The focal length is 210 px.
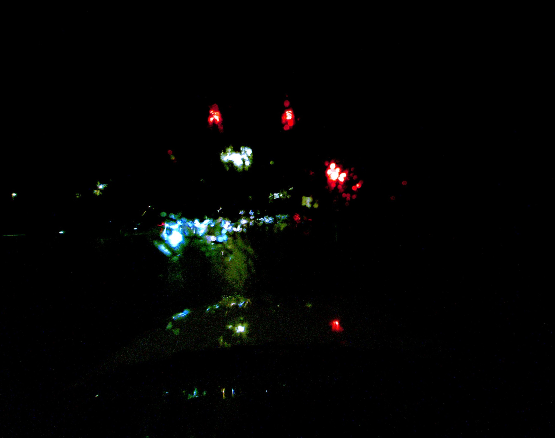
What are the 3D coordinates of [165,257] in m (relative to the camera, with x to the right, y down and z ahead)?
(-4.62, 1.57, 8.28)

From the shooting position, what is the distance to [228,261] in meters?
7.57

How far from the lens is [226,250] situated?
9911 mm

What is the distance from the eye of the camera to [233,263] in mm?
7203

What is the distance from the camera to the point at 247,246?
11.4m

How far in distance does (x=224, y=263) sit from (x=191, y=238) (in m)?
13.3

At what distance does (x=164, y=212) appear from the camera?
31.9 meters

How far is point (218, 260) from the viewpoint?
24.9ft

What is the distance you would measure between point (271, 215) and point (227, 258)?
62852mm

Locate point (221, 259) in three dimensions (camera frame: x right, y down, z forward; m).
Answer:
(-2.23, 1.54, 7.79)

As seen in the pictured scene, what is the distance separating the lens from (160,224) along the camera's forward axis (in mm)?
35662

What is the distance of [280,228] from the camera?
7072 centimetres

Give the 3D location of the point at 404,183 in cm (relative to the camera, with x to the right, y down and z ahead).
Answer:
(307, -85, 517)

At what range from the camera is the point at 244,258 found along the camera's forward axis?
7883 mm
